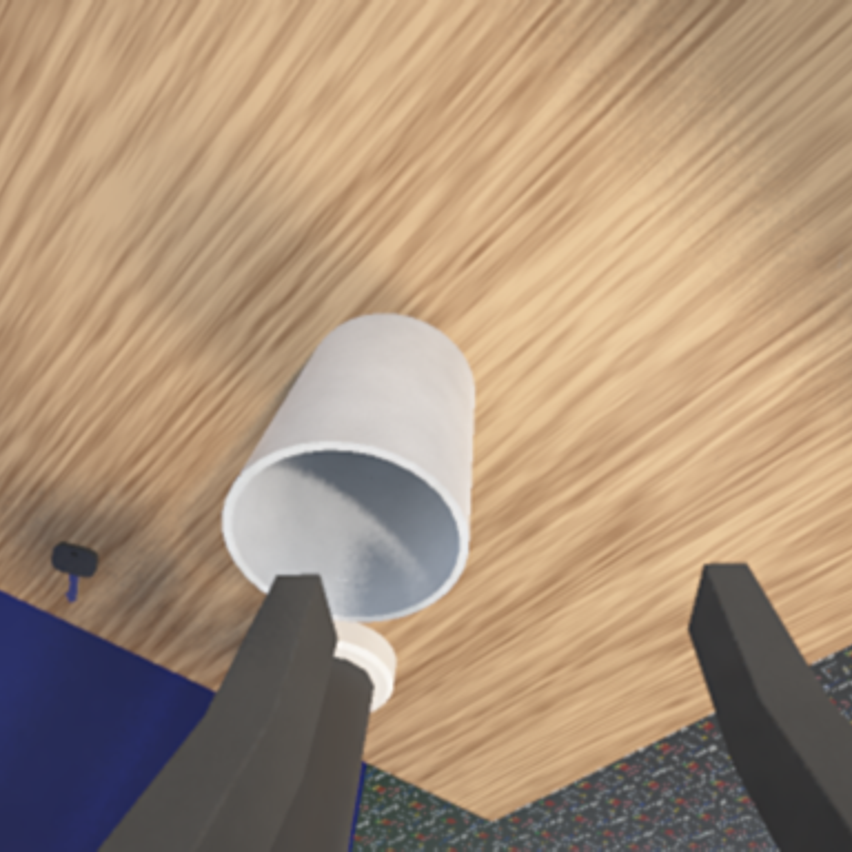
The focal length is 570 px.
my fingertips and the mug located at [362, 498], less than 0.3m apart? yes
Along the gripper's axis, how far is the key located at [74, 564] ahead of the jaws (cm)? roughly 18.1cm
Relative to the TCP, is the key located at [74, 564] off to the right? no
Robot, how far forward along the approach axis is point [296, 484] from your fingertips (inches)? roughly 5.2in
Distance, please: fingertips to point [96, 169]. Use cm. roughly 25.6cm
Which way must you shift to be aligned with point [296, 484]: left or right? left
